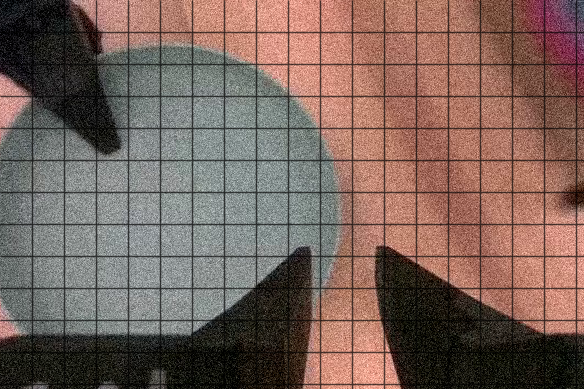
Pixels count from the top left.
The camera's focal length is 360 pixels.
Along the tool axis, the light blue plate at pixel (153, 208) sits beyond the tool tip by 0.102 m.
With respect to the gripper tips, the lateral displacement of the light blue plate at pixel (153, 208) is 0.109 m left.
